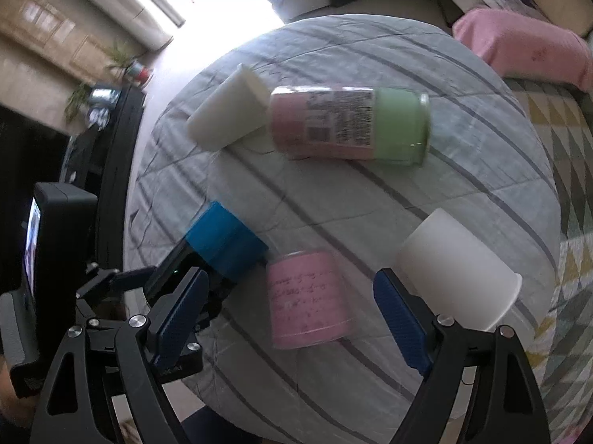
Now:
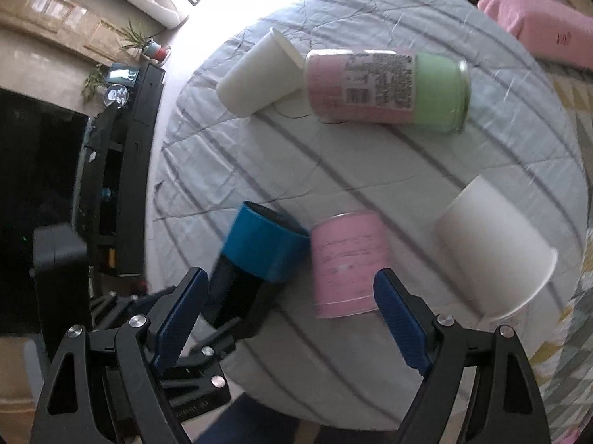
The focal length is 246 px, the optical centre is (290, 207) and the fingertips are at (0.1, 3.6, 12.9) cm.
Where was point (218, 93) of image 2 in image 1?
[188, 128]
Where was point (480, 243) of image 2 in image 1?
[438, 275]
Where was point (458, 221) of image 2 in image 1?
[416, 253]
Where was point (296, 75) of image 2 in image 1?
[262, 113]
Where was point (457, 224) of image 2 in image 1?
[415, 256]
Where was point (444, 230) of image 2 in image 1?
[403, 262]
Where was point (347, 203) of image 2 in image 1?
[310, 238]
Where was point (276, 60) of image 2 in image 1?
[242, 97]
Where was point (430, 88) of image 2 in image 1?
[389, 124]
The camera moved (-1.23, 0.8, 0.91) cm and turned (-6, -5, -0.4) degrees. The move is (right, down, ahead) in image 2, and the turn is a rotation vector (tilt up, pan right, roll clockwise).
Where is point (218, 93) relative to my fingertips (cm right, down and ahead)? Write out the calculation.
In image 1: (188, 128)
Lens distortion: too large to triangulate
Depth by eye ≈ 22.4 cm
Right of the camera ≈ -7.4 cm
Down from the camera ≈ -11.7 cm
From the fingertips = (right, down, depth) - fingertips = (-7.4, -11.7, 22.4) - (0.1, 3.6, 12.9) = (-7.5, -15.3, 9.5) cm
Between the fingers? no
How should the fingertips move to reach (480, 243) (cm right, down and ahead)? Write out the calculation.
In image 1: (438, 275)
Lens distortion: too large to triangulate
Depth by eye ≈ 11.4 cm
Right of the camera ≈ 11.5 cm
Down from the camera ≈ 2.2 cm
From the fingertips = (right, down, depth) - fingertips = (11.5, 2.2, 11.4) - (0.1, 3.6, 12.9) = (11.4, -1.4, -1.5) cm
Between the fingers? no
